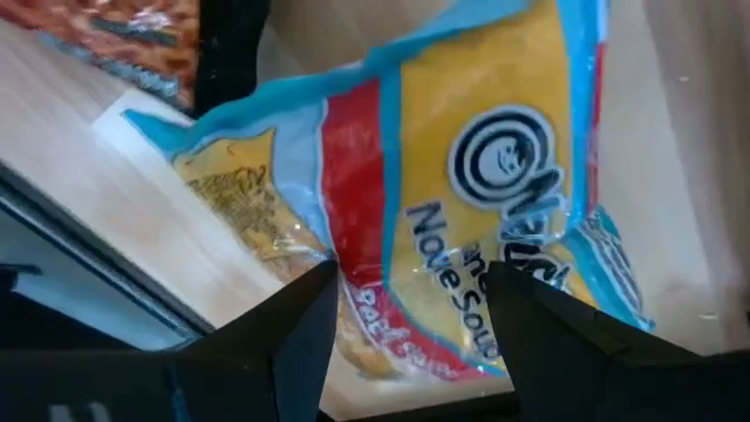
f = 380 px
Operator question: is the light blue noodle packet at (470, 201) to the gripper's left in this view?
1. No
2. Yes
1.
